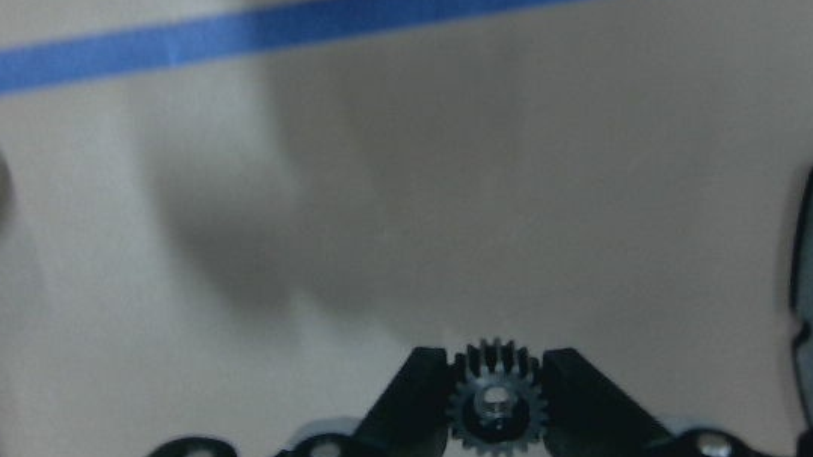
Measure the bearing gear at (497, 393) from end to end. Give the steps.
Actual span ~ 2.2 cm
Edge pixels: (497, 340), (497, 456)
Span in pixels = 456 - 340 = 116 px
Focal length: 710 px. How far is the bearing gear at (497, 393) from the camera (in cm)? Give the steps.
Depth = focal length * actual span / span in pixels = 710 * 2.2 / 116 = 13.5 cm
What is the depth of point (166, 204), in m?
0.172
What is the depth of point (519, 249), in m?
0.182
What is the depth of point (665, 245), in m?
0.185
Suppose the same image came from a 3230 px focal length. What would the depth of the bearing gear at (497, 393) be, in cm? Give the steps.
Depth = focal length * actual span / span in pixels = 3230 * 2.2 / 116 = 61.3 cm
